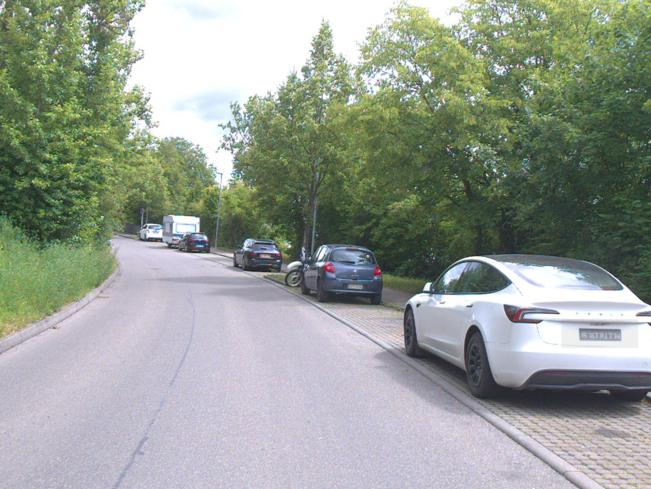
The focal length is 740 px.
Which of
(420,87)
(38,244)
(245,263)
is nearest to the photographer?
(38,244)

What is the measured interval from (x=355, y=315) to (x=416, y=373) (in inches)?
266

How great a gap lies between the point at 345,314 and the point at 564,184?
5200mm

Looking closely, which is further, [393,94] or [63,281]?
[393,94]

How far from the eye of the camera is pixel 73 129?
22.9m

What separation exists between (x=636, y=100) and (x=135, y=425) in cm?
1177

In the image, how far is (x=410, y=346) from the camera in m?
10.6

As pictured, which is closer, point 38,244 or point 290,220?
point 38,244

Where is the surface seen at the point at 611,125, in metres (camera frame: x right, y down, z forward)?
(6.05, -2.39, 15.73)

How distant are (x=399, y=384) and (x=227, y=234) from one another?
2134 inches

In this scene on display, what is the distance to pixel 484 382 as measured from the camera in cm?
755

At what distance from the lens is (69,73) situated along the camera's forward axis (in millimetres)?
20775

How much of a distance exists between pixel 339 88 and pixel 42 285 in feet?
54.5

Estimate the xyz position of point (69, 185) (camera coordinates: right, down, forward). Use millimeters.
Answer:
(-7537, -1646, 21618)

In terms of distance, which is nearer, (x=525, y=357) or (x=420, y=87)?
(x=525, y=357)

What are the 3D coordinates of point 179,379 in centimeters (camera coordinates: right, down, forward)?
(-167, 148, 844)

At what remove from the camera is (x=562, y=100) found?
49.0ft

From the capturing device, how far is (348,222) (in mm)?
38814

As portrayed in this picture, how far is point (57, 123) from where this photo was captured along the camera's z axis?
2021 cm

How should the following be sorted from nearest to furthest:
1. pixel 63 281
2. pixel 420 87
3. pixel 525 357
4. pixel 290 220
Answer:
1. pixel 525 357
2. pixel 63 281
3. pixel 420 87
4. pixel 290 220

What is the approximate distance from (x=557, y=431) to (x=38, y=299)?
10040mm

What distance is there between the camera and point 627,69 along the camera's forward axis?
1533cm

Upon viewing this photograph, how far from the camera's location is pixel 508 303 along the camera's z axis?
291 inches
